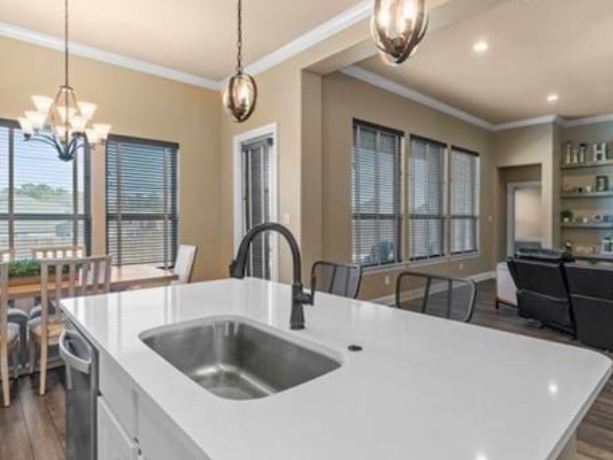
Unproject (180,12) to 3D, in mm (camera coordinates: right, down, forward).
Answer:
(-1133, -1986, 3703)

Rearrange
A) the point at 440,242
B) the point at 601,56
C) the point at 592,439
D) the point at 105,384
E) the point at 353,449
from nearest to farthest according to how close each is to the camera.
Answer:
1. the point at 353,449
2. the point at 105,384
3. the point at 592,439
4. the point at 601,56
5. the point at 440,242

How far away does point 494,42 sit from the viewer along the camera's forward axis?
4000 mm

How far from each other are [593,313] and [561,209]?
15.4 feet

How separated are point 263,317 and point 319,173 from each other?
2.99 metres

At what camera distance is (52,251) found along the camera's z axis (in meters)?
4.22

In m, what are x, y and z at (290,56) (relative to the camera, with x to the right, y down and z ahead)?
(-0.16, -1.91, 4.36)

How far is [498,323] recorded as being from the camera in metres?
4.46

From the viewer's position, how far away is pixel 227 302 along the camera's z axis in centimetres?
190

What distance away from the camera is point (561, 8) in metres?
3.28

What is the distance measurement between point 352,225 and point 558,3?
3.10m

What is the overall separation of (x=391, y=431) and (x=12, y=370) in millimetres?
3662

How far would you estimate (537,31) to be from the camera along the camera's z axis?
3711 mm

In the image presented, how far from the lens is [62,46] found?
4.41 m

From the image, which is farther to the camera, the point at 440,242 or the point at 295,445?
the point at 440,242

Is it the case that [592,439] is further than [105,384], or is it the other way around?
[592,439]

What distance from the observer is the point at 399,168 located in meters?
5.72

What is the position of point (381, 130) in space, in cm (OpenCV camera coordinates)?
(106, -138, 541)

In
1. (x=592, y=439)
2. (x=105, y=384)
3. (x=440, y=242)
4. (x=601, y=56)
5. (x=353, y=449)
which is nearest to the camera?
(x=353, y=449)

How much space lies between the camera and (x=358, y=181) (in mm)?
5183

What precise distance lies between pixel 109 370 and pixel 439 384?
103 centimetres

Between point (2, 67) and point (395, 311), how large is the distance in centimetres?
460

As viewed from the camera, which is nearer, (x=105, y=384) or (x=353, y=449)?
(x=353, y=449)
